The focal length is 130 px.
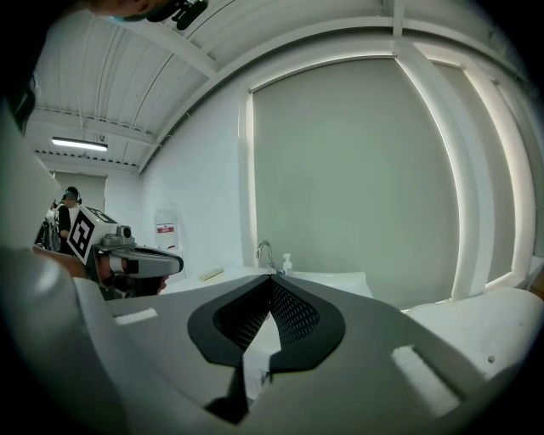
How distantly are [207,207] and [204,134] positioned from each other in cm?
82.2

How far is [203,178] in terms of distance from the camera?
111.3 cm

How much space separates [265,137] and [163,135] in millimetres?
2083

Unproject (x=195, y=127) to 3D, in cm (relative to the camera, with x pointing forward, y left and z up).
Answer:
(128.8, 97.1, 109.6)

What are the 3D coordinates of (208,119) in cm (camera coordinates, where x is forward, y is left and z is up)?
(115.3, 70.9, 105.6)

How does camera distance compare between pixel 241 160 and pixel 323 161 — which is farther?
pixel 241 160

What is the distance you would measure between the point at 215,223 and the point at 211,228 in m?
0.075

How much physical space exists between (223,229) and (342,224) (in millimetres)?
865

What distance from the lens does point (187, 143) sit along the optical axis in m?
1.341

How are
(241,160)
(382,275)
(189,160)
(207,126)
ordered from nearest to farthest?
(382,275) → (241,160) → (207,126) → (189,160)

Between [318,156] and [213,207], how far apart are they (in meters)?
0.907

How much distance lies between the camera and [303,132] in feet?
2.838

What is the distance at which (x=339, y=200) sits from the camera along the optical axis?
2.512ft

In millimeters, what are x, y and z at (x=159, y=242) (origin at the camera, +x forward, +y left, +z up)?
(1207, 1327, -331)

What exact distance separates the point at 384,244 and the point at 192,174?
176.2 centimetres

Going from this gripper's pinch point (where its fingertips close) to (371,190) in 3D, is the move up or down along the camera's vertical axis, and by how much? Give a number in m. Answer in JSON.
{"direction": "up", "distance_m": 0.199}

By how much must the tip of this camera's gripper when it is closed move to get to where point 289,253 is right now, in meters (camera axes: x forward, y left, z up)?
(0.804, -0.129, -0.233)

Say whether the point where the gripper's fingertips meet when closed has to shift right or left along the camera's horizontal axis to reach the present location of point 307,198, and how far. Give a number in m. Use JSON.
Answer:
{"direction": "right", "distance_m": 0.243}

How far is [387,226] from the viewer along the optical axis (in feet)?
2.067

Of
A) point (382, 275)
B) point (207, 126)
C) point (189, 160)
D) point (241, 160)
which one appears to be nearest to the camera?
point (382, 275)

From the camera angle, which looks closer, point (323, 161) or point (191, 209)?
point (323, 161)

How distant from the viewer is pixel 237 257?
35.49 inches

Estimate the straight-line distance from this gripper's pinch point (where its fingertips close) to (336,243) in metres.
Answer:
0.794

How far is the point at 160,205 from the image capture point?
1723mm

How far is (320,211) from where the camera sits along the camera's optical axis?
0.820m

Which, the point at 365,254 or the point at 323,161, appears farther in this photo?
the point at 323,161

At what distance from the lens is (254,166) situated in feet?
3.466
